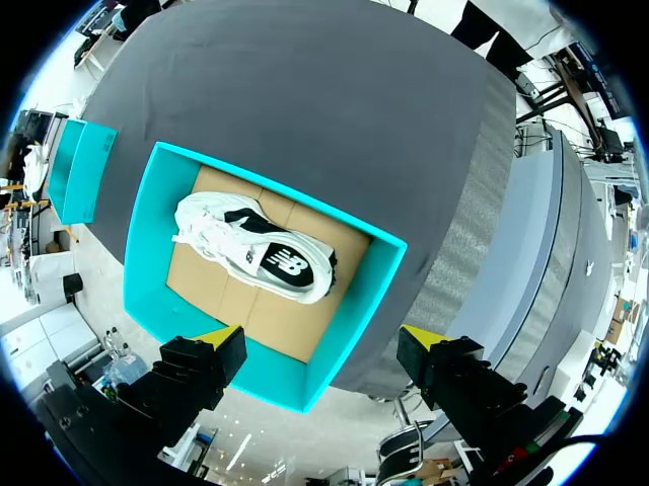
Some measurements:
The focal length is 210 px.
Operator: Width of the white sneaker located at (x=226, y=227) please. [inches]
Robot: It measures about 3.6 inches.
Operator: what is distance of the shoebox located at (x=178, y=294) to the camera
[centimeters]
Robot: Roughly 38.2 centimeters from the viewpoint.
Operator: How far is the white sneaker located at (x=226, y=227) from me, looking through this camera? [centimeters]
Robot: I'd estimate 26.7 centimeters.
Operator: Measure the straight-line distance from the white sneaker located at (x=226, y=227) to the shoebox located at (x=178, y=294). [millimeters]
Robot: Around 252 millimeters, point to point.
